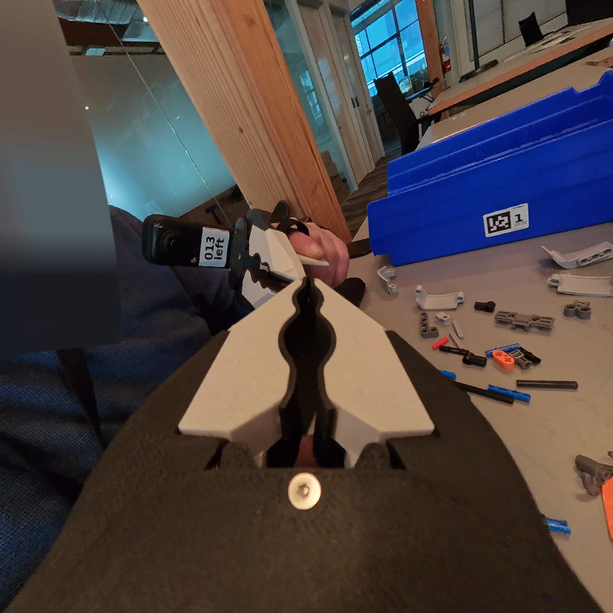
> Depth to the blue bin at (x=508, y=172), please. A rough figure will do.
27 cm
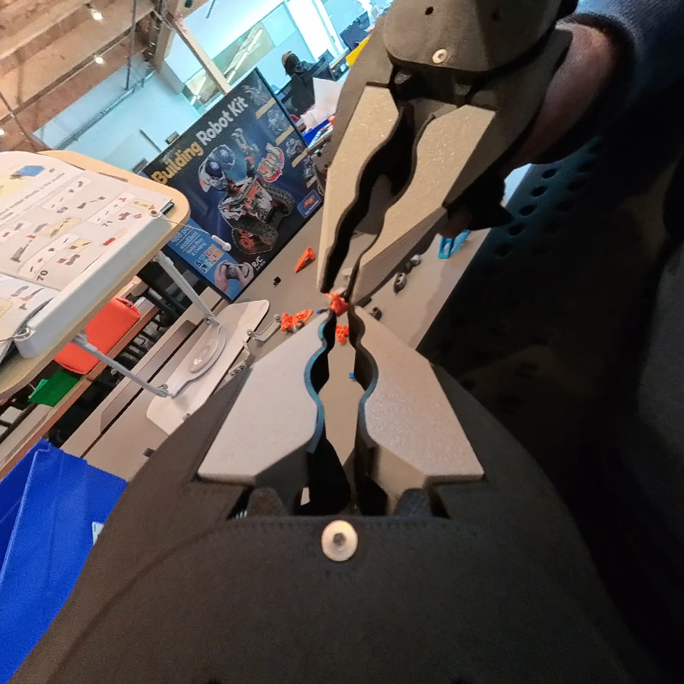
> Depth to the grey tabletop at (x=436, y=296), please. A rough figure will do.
25 cm
